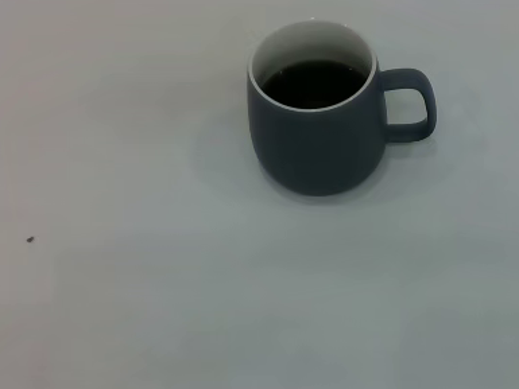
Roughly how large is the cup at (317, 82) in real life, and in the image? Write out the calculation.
True size ≈ 11.3 cm
Edge pixels: (280, 29), (376, 167)
Apparent size = √((376 - 280)² + (167 - 29)²) = 168 px
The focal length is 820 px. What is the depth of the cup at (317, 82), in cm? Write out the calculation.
Distance from the camera = focal length · true size / apparent size = 820 · 11.3 / 168 = 55.2 cm
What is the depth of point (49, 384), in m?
0.51
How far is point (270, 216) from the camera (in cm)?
57.5
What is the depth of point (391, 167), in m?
0.60
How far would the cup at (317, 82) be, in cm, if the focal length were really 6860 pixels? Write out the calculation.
Distance from the camera = focal length · true size / apparent size = 6860 · 11.3 / 168 = 461.4 cm
